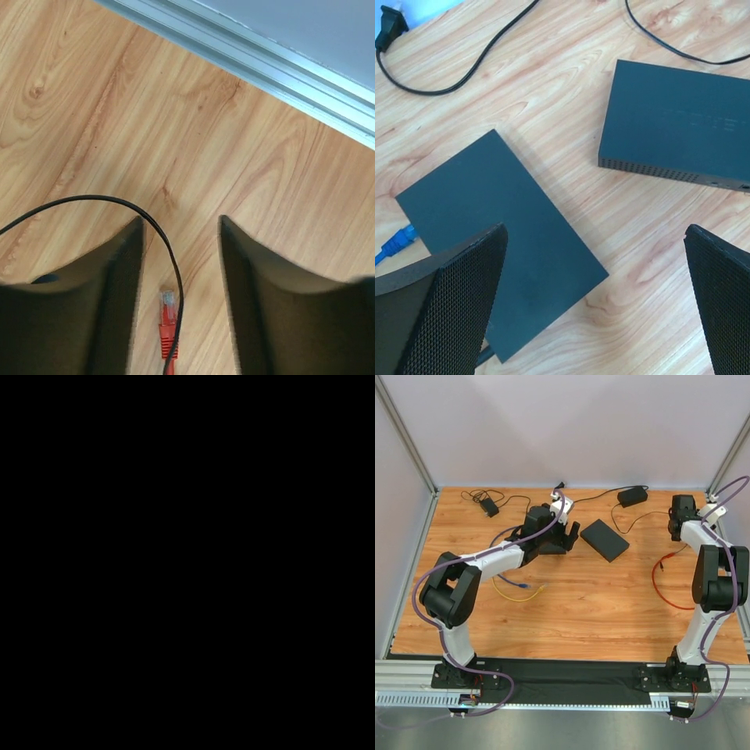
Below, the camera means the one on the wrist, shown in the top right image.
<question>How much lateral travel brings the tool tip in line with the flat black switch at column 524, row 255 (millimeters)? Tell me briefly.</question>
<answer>It comes to 55mm left.</answer>
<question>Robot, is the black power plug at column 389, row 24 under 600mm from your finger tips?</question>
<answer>Yep</answer>
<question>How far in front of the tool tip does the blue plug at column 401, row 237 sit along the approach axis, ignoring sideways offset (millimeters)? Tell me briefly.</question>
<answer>Still 53mm.</answer>
